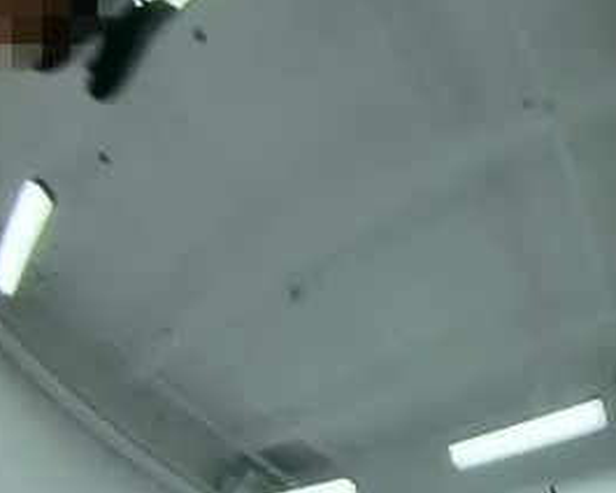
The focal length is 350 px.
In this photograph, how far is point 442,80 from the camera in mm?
1838

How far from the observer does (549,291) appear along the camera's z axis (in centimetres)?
209.6

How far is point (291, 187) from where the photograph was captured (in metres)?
2.357

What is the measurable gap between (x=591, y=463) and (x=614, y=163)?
2.286m

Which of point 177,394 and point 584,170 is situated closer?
point 584,170

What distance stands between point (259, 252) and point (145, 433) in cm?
258.8

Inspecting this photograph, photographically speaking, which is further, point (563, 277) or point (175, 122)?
point (175, 122)

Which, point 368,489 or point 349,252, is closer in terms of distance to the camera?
point 349,252

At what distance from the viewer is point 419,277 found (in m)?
2.398

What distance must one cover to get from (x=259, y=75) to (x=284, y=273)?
1.248 meters

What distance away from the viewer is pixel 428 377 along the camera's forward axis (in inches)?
104.97

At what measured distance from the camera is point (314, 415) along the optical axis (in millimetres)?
3205

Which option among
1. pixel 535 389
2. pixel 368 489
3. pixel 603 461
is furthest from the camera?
pixel 368 489

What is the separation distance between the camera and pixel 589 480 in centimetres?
161.4

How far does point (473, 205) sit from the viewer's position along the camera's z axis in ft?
6.789

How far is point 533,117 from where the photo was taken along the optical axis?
67.69 inches

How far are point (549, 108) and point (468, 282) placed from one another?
1256mm

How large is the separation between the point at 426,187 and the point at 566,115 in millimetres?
874

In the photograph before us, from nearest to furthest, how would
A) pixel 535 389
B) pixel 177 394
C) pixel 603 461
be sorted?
pixel 603 461 → pixel 535 389 → pixel 177 394

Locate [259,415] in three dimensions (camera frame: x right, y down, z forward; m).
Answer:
(-0.592, 1.654, 3.509)

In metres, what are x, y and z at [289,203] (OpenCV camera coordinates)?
(-0.118, -0.268, 2.408)

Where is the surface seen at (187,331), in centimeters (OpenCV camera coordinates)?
(-106.2, 66.9, 317.4)

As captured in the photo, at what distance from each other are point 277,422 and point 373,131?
2886 millimetres
